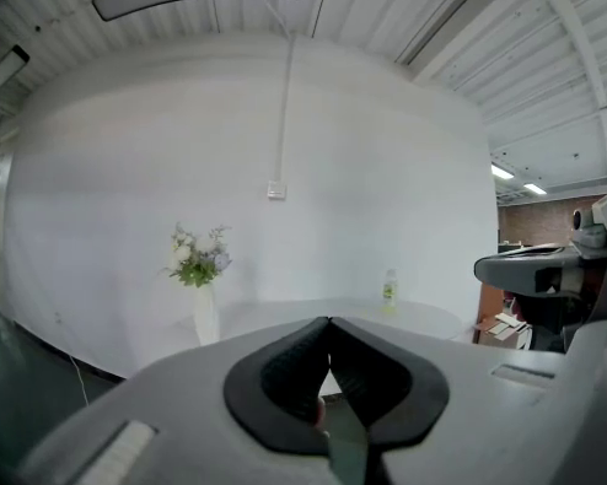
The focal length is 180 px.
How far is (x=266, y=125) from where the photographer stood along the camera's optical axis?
92.4cm

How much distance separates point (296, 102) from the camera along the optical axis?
3.074 ft

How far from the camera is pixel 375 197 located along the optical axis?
100.8 centimetres

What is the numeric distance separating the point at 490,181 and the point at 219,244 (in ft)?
6.966

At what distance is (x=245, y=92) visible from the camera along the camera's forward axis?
89.9cm

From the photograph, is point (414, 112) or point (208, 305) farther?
point (414, 112)

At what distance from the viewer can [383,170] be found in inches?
39.76

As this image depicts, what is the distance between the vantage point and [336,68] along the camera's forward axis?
957 mm

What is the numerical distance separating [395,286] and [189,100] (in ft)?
5.048

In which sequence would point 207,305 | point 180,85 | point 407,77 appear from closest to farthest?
point 207,305
point 180,85
point 407,77

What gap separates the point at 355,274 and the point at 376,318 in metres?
0.307

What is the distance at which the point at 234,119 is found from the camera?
0.902 meters

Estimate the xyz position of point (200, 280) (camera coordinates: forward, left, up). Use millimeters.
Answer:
(485, 283, -106)

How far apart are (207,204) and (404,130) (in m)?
1.317

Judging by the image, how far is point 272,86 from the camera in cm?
91.5

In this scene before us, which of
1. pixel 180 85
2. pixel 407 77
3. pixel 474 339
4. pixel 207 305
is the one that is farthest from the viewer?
pixel 474 339

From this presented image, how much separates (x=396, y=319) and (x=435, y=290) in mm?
631

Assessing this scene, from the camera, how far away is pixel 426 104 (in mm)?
1049

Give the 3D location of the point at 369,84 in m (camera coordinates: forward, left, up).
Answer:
(0.987, -0.431, 1.110)

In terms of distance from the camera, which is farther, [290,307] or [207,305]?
[290,307]

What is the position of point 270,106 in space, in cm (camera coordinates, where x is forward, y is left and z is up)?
(92.1, 20.7, 78.3)

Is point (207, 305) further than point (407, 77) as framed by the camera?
No

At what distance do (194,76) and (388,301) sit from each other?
1.723 metres
